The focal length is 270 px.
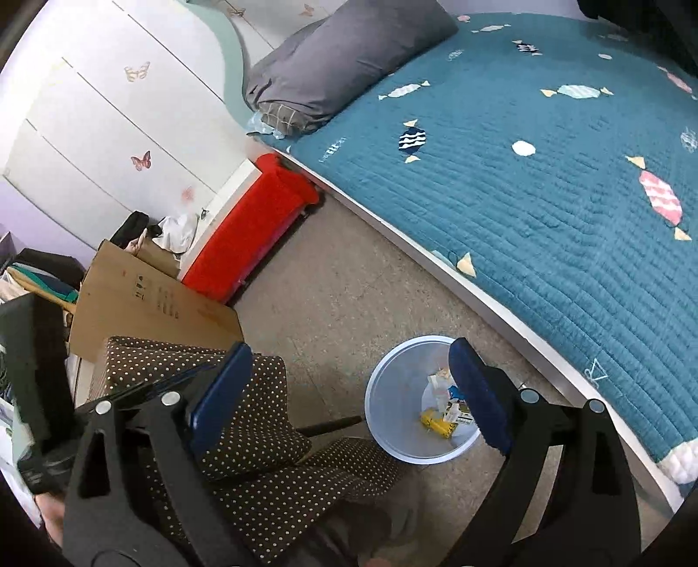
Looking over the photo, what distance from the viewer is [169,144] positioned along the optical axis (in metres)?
1.073

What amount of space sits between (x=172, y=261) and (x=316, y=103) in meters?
1.039

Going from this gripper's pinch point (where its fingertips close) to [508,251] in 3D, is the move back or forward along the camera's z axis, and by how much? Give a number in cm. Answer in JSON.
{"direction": "forward", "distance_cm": 16.9}

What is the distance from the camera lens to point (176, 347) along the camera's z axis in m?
0.369

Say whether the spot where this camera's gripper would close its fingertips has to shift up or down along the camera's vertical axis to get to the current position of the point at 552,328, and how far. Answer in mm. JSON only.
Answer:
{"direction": "down", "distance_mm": 29}

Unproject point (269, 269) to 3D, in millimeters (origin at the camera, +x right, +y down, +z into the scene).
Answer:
(-426, 4, 1368)

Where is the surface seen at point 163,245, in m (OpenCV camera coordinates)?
(-0.962, -0.121, 1.132)

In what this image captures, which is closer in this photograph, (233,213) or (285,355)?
(285,355)

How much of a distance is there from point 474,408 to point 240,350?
0.093 meters

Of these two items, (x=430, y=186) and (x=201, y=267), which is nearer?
(x=430, y=186)

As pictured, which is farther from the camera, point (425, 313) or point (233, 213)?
point (233, 213)

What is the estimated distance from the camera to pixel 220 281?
1266 millimetres

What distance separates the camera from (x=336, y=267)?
1097 mm

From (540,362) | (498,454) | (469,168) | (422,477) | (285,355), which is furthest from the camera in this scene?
(285,355)

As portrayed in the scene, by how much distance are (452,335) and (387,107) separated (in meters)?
0.672

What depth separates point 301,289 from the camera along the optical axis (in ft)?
3.811

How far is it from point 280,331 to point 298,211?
590mm

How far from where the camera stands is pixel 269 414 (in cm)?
36.7

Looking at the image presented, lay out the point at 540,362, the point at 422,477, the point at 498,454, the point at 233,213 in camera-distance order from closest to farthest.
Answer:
the point at 540,362, the point at 498,454, the point at 422,477, the point at 233,213

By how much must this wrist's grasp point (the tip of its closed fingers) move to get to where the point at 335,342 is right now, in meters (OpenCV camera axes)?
(-0.056, 0.224, 0.800)

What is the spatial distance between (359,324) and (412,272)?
252mm

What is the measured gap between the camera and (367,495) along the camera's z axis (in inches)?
12.28

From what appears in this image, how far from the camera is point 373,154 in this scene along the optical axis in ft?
1.891

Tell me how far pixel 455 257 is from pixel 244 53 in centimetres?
146.0

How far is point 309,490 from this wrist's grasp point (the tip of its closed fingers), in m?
0.284

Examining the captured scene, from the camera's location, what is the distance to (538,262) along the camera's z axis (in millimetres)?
267

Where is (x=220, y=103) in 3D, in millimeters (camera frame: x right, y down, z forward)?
(-689, -873, 1099)
